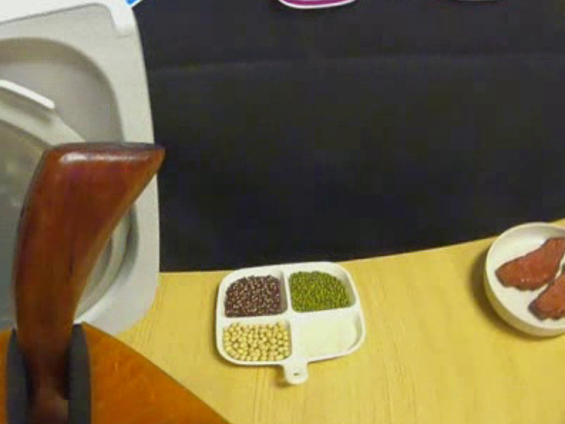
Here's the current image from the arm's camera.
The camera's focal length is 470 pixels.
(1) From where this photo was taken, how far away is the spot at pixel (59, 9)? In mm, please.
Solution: 107 millimeters
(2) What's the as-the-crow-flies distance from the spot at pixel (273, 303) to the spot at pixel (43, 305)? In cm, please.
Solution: 42.6 centimeters
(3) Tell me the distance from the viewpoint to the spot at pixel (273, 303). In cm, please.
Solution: 51.5 centimeters
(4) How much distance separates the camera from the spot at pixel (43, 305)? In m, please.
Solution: 0.101 meters
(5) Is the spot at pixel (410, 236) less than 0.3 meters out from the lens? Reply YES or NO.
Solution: NO
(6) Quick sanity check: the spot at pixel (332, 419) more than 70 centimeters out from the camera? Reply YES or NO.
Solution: NO
